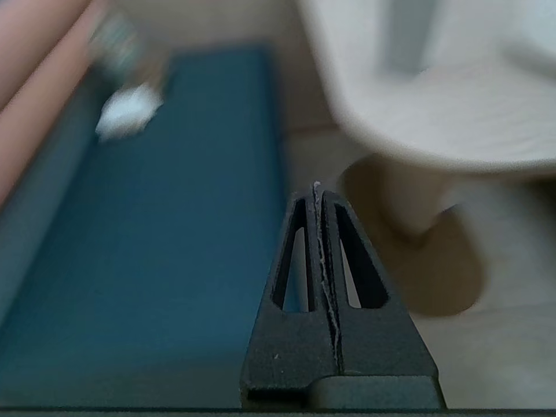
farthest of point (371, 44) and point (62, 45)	Point (62, 45)
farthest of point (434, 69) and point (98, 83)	Point (98, 83)
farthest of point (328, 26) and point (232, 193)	Point (232, 193)
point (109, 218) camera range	77.6 centimeters
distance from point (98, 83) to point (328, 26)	71.9 centimeters
